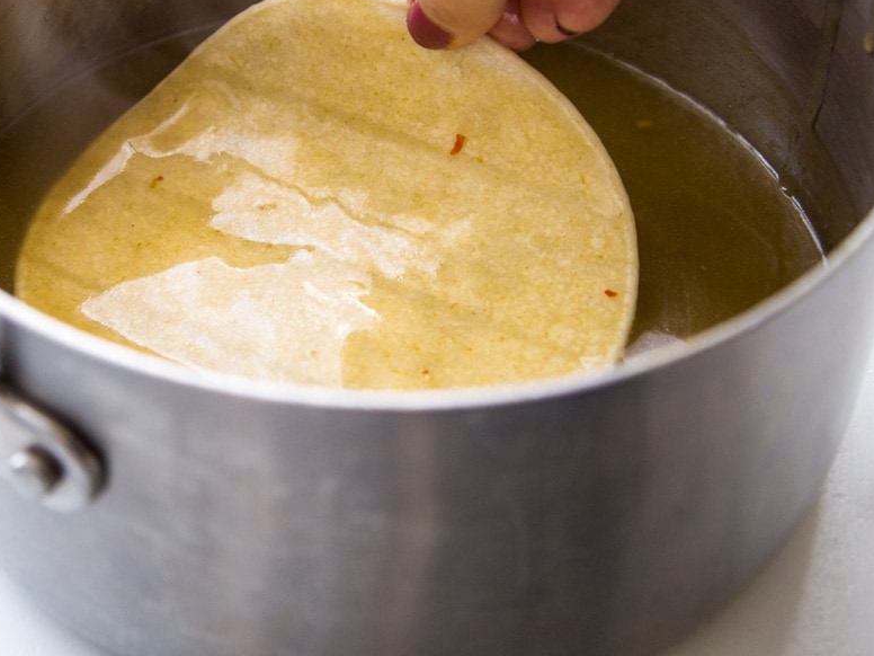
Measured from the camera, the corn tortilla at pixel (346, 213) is 458 mm away.
